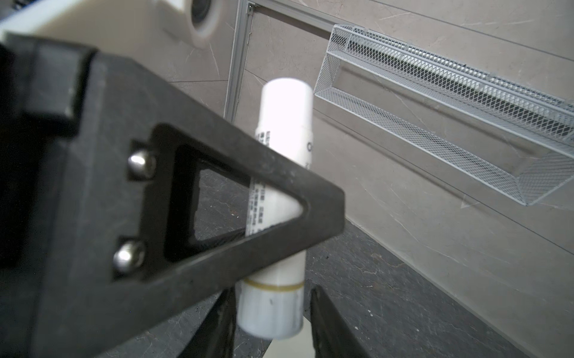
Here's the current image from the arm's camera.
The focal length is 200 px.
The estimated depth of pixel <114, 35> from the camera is 0.075 metres.
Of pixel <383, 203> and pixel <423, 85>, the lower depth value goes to pixel <423, 85>.
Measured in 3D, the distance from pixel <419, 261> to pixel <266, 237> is 0.682 metres.
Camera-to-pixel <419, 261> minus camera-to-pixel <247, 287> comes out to 0.493 metres.
